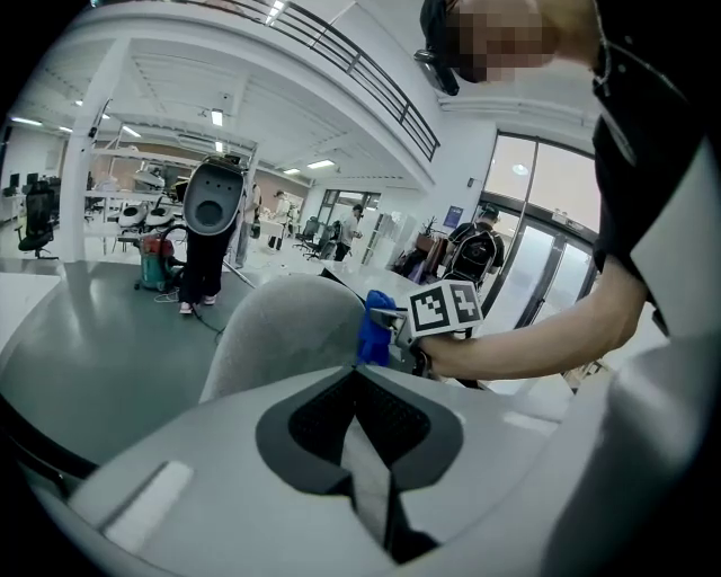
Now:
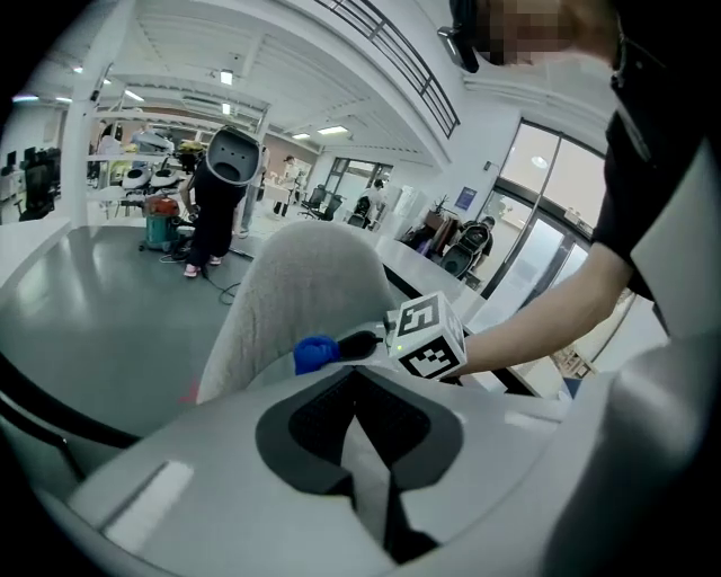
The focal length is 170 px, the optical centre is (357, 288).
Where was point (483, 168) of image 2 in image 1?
[467, 185]
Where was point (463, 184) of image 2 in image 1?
[449, 203]
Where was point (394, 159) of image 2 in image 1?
[381, 187]
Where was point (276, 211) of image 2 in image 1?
[271, 245]
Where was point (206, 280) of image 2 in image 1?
[199, 320]
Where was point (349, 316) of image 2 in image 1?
[336, 363]
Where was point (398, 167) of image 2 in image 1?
[385, 194]
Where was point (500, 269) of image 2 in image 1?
[497, 281]
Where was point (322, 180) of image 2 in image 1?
[315, 213]
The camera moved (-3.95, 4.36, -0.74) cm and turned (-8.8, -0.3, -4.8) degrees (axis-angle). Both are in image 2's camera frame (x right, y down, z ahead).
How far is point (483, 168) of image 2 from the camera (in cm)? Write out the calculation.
Match in image 1: (467, 185)
Lens distortion: too large to triangulate
Depth ≈ 244.7 cm
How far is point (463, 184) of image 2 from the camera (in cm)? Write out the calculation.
Match in image 1: (449, 203)
Lens distortion: too large to triangulate
Depth ≈ 276.3 cm
